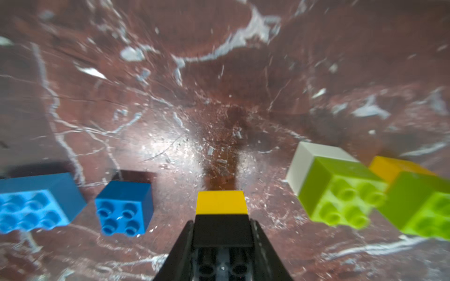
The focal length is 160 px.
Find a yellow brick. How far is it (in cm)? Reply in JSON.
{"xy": [220, 201], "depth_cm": 9.9}
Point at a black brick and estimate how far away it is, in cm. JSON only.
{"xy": [223, 231], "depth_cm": 8.1}
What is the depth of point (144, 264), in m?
0.170
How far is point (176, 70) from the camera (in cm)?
9.7
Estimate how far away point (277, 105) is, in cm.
10.6
